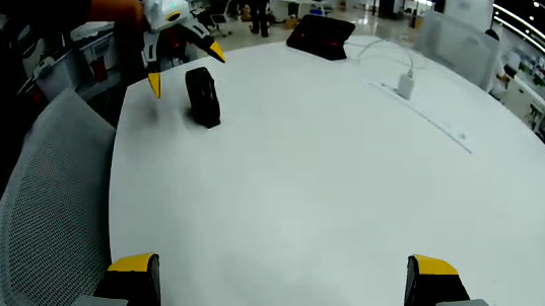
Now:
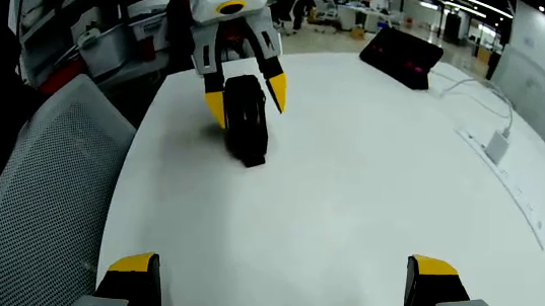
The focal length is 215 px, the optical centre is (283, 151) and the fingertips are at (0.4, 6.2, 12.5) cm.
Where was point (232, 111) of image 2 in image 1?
[194, 91]
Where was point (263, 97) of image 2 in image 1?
[213, 79]
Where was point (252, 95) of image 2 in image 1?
[205, 78]
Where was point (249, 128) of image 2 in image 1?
[206, 103]
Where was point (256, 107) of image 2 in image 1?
[209, 86]
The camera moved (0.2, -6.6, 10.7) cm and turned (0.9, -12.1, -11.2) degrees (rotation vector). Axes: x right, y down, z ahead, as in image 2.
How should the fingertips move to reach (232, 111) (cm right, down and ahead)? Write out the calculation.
Match in image 1: (194, 91)
Lens distortion: too large to triangulate
Depth ~ 23.9 cm
Right of the camera ~ -5.8 cm
Down from the camera ~ -4.6 cm
From the fingertips = (right, down, depth) - fingertips = (-5.8, -4.6, 23.9) - (0.4, 6.2, 12.5) = (-6.2, -10.8, 11.4) cm
Between the fingers? no
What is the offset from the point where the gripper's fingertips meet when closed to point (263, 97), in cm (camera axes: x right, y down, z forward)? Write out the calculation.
Match in image 1: (213, 79)
Lens distortion: too large to triangulate
Depth ~ 24.7 cm
Right of the camera ~ -2.4 cm
Down from the camera ~ -6.4 cm
From the fingertips = (right, down, depth) - fingertips = (-2.4, -6.4, 24.7) - (0.4, 6.2, 12.5) = (-2.8, -12.6, 12.2) cm
Between the fingers? no
